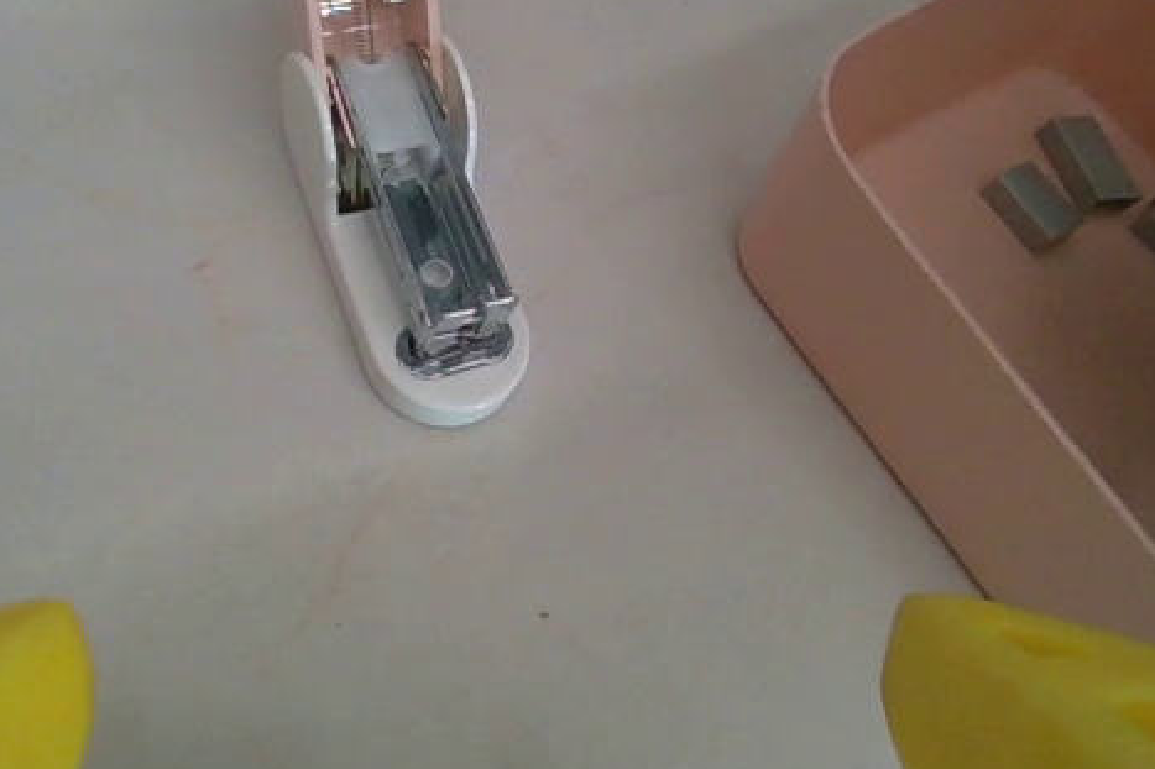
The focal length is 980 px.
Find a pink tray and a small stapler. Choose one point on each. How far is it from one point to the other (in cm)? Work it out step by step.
Pink tray: pixel (960, 335), depth: about 14.0 cm
Small stapler: pixel (379, 102), depth: about 16.0 cm
Gap in the image plane: about 9.3 cm
Depth gap = 16.0 - 14.0 = 2.0 cm
Straight-line distance = sqrt(gap in the image plane^2 + depth gap^2) = sqrt(9.3^2 + 2.0^2) = 9.5 cm
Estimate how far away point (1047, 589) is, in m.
0.149
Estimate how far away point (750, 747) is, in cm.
14.5
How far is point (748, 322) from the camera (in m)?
0.181
